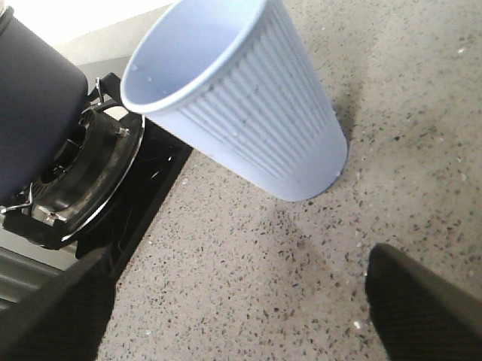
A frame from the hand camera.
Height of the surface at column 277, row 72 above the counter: 4 in
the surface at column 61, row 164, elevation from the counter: 2 in
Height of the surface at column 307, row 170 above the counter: 1 in
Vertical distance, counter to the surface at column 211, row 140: 3 in
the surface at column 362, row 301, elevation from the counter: 0 in
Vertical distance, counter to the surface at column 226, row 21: 4 in
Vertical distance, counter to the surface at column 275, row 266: 0 in
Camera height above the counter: 7 in
